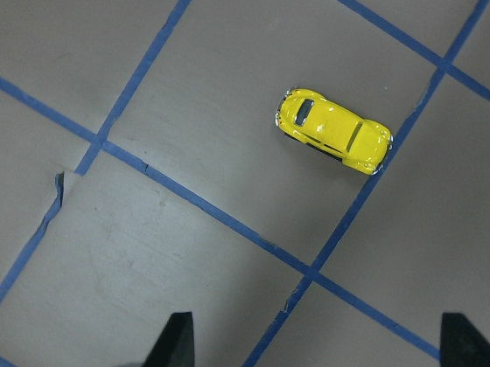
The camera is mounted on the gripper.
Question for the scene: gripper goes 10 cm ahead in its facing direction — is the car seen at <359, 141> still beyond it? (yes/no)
Yes.
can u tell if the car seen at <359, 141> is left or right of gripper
right
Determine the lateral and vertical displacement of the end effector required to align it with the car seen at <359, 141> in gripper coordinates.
5.5 cm to the right / 6.6 cm up.
